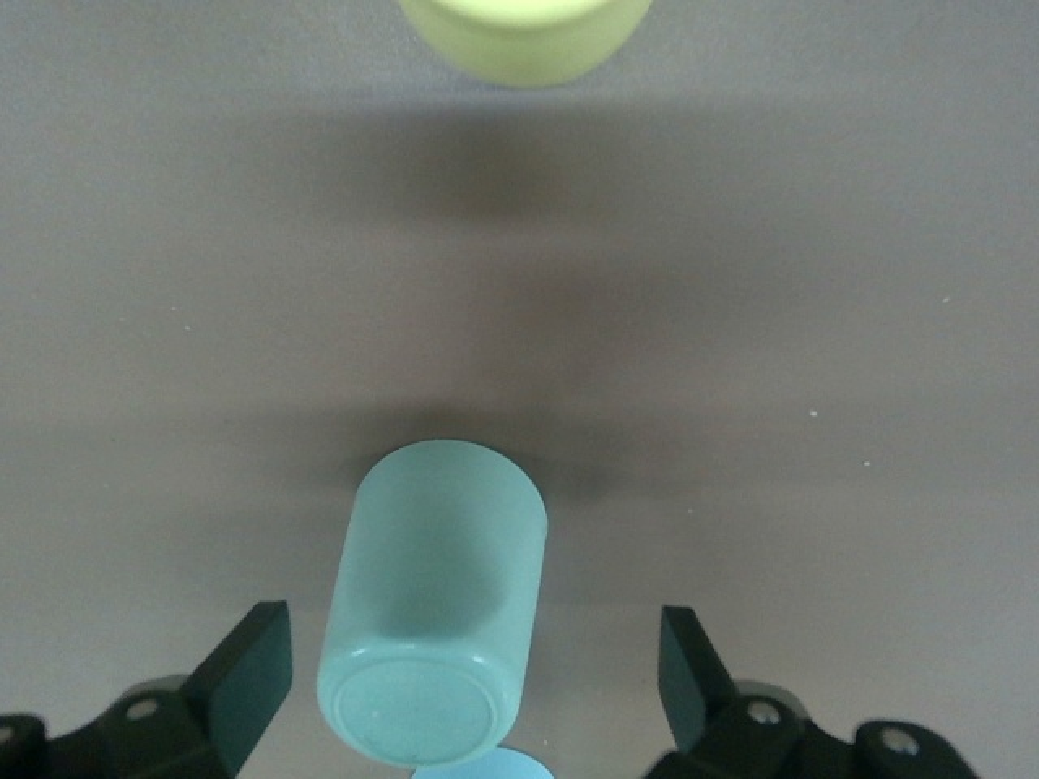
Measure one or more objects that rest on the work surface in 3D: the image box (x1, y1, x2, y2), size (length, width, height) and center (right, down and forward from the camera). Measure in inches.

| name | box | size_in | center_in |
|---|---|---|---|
| light blue plastic cup | [317, 440, 547, 768] | [2.4, 2.3, 3.3] | [-1.0, 2.4, 7.9] |

